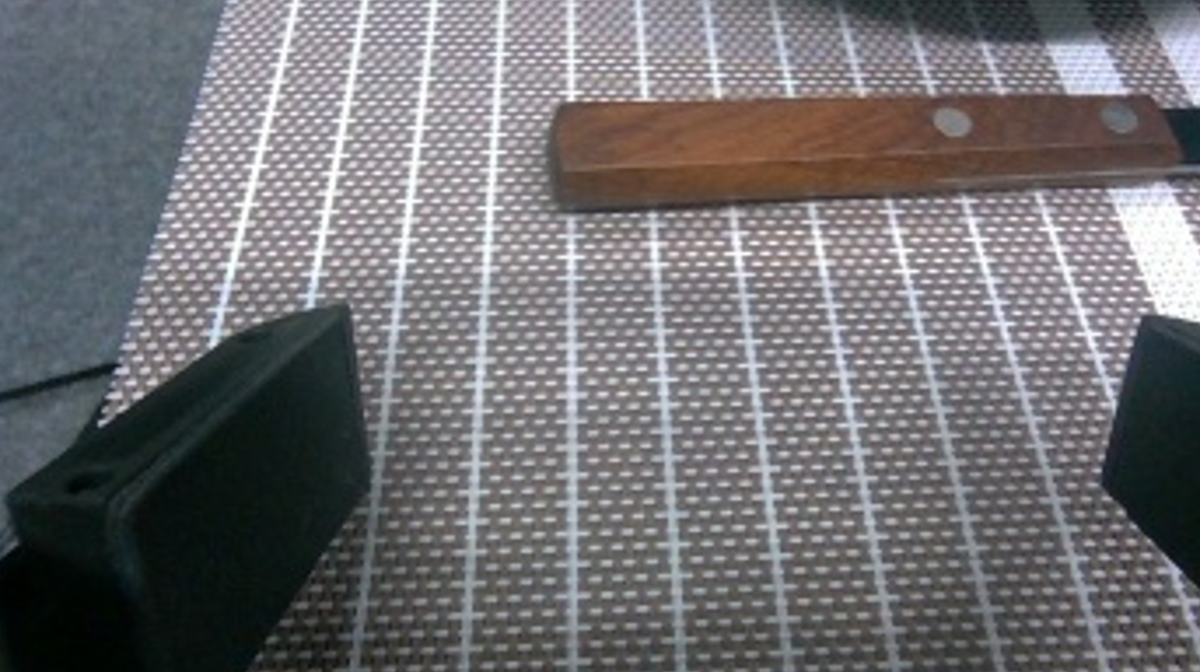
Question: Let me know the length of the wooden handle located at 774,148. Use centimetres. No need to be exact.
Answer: close to 10 cm

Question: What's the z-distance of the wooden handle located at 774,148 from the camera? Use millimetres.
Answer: Its depth is about 114 mm.

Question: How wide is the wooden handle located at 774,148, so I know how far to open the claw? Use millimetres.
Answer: Looks like 15 mm.

